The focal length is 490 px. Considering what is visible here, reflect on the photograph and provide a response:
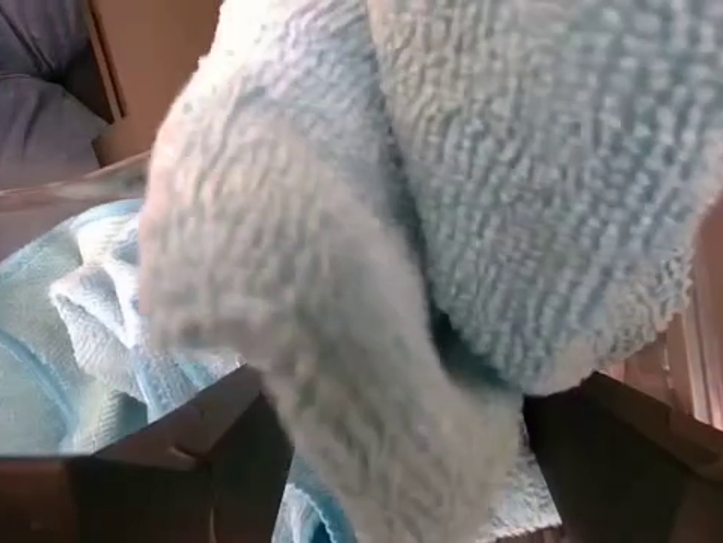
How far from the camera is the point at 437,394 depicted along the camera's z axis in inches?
2.83

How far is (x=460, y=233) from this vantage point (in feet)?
0.222

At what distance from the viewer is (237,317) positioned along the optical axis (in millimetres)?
67

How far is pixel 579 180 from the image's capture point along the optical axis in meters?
0.060

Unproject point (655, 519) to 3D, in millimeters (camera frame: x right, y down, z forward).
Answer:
(39, 32, 62)

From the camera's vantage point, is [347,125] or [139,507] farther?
[347,125]

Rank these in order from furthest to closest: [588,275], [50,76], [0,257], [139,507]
[50,76] → [0,257] → [588,275] → [139,507]

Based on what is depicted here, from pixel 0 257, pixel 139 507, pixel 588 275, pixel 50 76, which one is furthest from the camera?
pixel 50 76

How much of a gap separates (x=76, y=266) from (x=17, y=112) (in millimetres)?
634

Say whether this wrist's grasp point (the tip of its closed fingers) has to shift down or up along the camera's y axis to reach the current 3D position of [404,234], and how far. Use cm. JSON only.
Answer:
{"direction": "up", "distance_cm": 2.4}

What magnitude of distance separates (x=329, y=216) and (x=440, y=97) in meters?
0.021

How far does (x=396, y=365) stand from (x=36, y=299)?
17.8 centimetres

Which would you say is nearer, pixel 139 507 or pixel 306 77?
pixel 139 507

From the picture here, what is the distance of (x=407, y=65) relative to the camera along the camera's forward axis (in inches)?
2.53

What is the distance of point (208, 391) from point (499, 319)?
4.6cm

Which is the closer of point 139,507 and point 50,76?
point 139,507

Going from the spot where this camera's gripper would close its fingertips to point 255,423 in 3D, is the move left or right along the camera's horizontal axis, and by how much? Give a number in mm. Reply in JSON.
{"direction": "left", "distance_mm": 28}

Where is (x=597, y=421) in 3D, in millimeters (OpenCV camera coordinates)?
(37, 23, 74)

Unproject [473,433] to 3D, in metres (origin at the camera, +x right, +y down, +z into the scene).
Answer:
(0.018, 0.025, 0.076)

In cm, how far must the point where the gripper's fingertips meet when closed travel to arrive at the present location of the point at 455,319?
3.9

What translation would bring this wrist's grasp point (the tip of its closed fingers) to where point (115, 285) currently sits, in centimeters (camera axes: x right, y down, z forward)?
(-9.5, -1.4, 5.6)

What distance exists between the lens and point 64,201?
19.6 cm

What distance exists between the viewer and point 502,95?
0.197 feet

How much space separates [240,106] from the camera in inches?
2.66

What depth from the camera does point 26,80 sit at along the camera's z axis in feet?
2.296

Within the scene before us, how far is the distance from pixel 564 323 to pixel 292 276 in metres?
0.038
